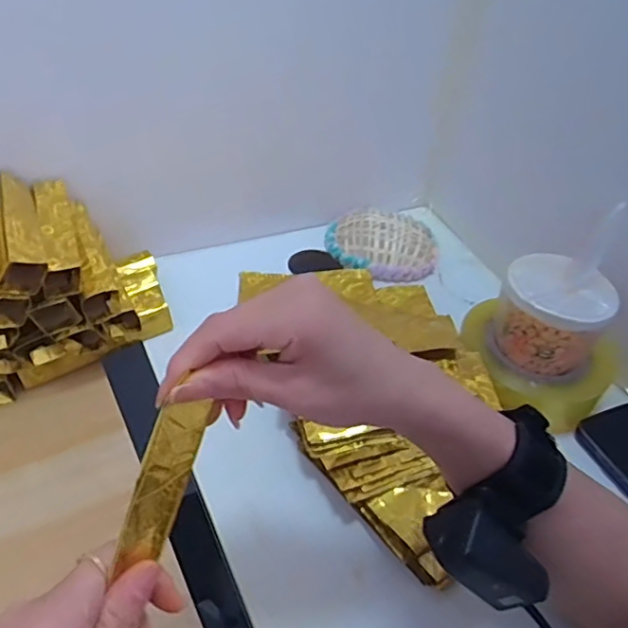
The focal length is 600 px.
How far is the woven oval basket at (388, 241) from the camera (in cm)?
65.8
